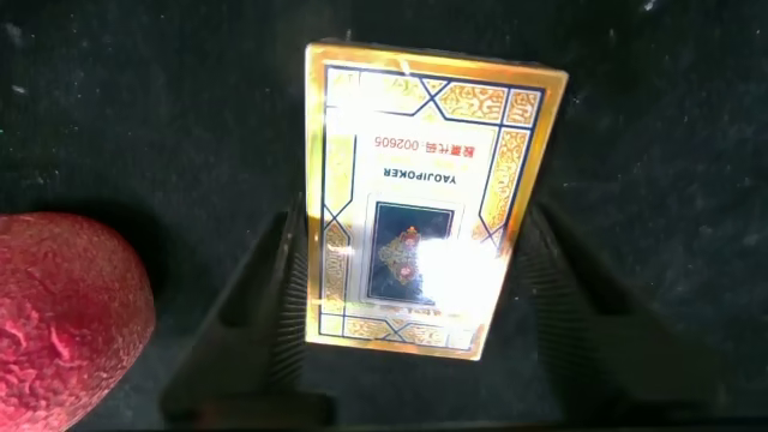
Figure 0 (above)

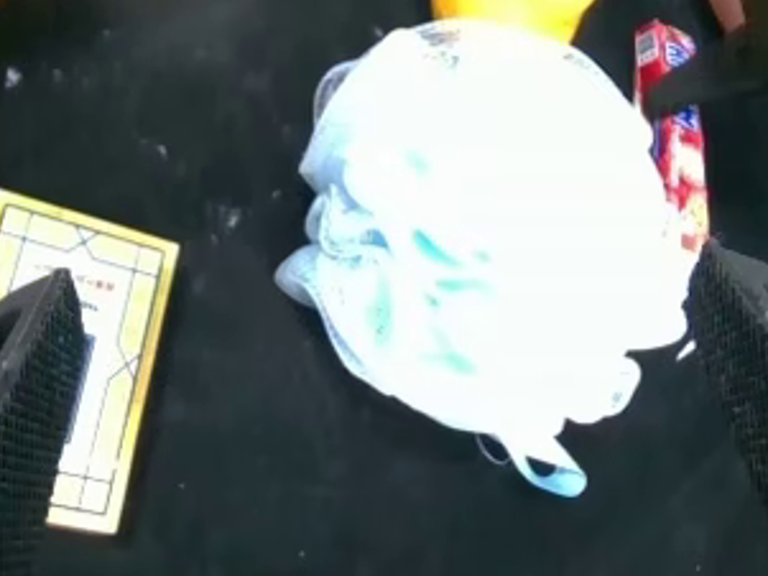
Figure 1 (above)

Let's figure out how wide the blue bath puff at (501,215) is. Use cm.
About 15.0 cm across.
